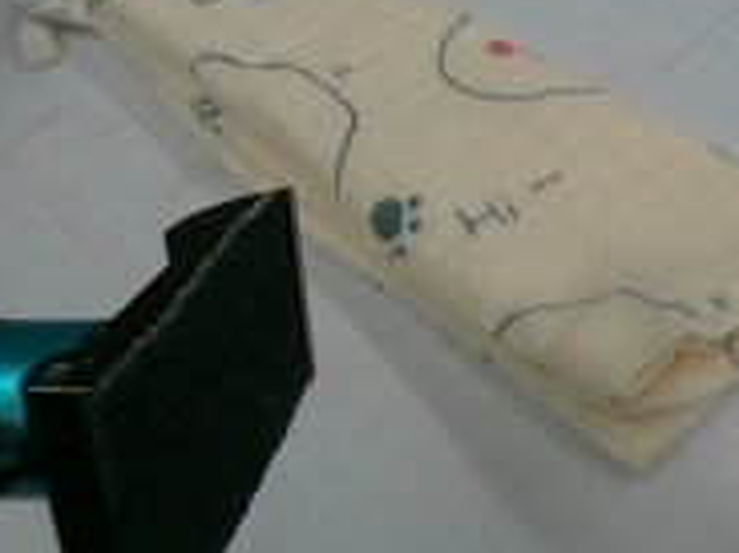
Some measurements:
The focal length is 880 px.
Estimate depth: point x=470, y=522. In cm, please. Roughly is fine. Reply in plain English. The depth of point x=470, y=522 is 18 cm.
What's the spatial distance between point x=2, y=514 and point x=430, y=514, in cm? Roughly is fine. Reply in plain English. Taking depth into account, point x=2, y=514 and point x=430, y=514 are 10 cm apart.
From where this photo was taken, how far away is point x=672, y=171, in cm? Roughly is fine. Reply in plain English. Point x=672, y=171 has a depth from the camera of 19 cm.
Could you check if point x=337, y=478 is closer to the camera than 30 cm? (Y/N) Y
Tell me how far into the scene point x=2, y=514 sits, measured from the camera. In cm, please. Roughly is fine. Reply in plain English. Along the camera's viewing axis, point x=2, y=514 is 22 cm out.
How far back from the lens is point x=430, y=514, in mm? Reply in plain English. From the viewpoint of this photo, point x=430, y=514 is 181 mm away.
